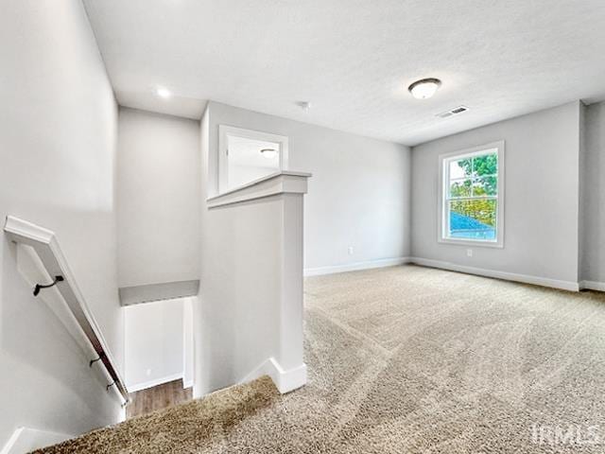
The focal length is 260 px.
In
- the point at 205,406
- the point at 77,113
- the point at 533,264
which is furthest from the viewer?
the point at 533,264

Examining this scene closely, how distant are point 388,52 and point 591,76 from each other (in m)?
2.24

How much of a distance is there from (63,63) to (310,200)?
3108mm

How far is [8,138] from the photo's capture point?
97cm

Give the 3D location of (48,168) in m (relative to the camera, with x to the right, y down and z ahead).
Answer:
(-1.30, -0.30, 1.33)

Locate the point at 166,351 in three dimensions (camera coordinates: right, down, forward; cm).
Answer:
(-291, 267, 560)

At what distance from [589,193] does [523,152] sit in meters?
0.90

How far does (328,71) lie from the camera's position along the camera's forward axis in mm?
2676

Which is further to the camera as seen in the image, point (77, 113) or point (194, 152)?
point (194, 152)

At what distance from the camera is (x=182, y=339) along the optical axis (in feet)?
18.9

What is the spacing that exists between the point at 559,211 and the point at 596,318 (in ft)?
5.23

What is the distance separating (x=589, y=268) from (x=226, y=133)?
499 cm

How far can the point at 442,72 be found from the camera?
106 inches

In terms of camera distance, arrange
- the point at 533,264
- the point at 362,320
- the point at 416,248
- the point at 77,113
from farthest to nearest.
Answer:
1. the point at 416,248
2. the point at 533,264
3. the point at 362,320
4. the point at 77,113

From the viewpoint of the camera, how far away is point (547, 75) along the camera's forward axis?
269cm

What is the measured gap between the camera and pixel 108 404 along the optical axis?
7.77 feet

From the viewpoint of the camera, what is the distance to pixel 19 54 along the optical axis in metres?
1.06

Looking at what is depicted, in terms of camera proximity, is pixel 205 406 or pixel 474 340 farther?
pixel 474 340

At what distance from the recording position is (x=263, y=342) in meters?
1.60

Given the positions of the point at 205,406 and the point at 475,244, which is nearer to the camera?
the point at 205,406

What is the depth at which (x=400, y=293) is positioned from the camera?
3.14m

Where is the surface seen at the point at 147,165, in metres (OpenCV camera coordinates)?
(-2.16, -0.86, 3.64)

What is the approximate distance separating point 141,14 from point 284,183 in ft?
6.12
